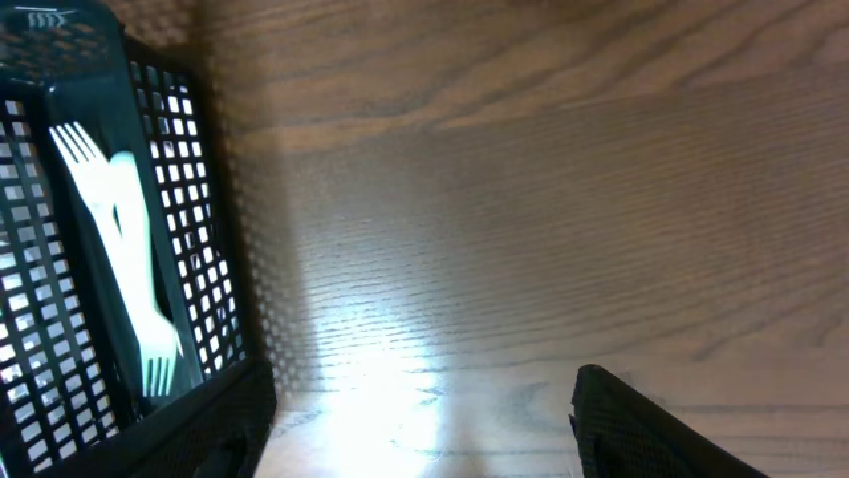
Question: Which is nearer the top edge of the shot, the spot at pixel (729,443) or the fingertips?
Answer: The fingertips are nearer the top of the shot than the spot at pixel (729,443).

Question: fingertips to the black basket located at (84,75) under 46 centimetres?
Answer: Yes.

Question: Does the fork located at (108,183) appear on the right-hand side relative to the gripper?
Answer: No.

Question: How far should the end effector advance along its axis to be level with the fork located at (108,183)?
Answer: The fork located at (108,183) is 0.191 metres ahead.

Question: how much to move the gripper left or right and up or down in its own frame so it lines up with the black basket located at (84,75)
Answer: You'd move 0.207 metres left and 0.053 metres up.

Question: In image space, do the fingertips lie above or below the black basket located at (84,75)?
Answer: The fingertips appear below the black basket located at (84,75) in the image.

